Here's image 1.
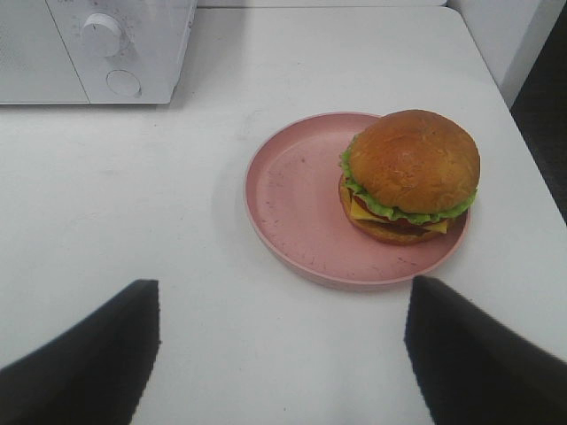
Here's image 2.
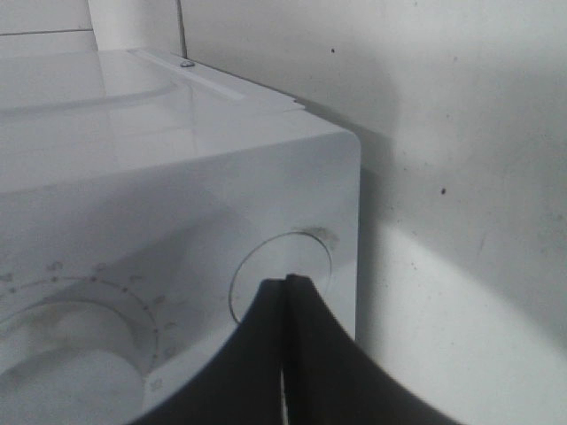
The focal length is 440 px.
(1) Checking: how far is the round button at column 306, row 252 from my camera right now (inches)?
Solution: 5.4 inches
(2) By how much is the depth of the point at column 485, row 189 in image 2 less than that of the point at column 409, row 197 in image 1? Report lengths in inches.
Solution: 9.0 inches
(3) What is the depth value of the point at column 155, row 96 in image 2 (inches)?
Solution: 7.1 inches
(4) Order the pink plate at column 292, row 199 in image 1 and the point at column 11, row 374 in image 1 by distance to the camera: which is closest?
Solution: The point at column 11, row 374 in image 1
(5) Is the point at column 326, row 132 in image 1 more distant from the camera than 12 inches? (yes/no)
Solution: Yes
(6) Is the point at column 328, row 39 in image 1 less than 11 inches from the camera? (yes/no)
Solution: No
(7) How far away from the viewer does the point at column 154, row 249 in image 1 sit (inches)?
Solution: 15.9 inches
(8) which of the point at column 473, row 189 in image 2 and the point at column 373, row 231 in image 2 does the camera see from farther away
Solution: The point at column 373, row 231 in image 2
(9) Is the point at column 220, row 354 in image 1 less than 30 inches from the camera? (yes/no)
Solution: Yes
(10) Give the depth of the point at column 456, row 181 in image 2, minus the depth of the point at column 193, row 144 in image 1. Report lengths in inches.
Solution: -14.5 inches
